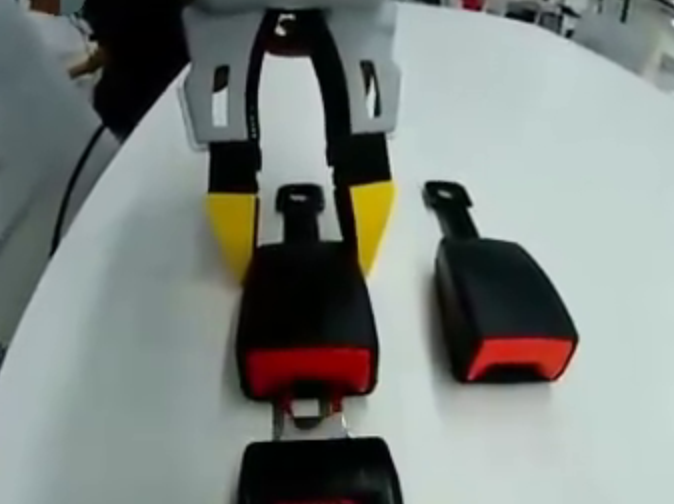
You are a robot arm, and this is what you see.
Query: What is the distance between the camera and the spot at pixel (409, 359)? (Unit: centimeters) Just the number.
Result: 17
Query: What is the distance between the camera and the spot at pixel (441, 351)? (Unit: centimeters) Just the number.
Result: 18
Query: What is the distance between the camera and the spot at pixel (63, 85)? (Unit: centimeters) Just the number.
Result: 29
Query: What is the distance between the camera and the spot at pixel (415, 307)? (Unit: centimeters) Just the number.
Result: 20
